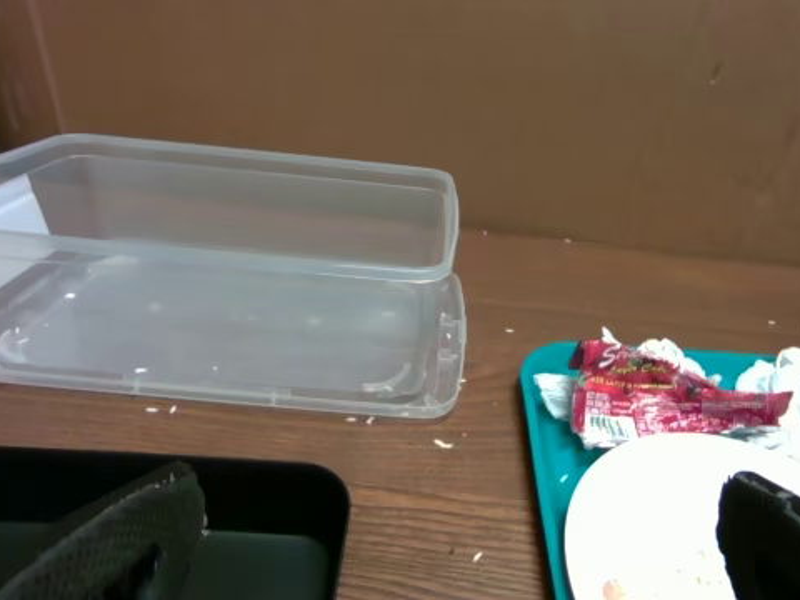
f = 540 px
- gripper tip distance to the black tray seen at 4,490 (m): 0.262
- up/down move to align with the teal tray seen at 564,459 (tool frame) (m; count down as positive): +0.156
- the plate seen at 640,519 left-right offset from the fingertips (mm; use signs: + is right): +94
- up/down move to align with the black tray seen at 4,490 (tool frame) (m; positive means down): +0.113
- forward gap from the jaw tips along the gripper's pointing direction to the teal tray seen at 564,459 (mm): 180
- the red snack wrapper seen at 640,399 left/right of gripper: right
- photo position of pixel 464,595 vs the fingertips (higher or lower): lower
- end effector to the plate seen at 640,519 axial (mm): 136
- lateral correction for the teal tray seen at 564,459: right
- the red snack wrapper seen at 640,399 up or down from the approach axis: down
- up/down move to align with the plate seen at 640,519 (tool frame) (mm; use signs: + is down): +157
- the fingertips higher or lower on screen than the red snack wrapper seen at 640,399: lower
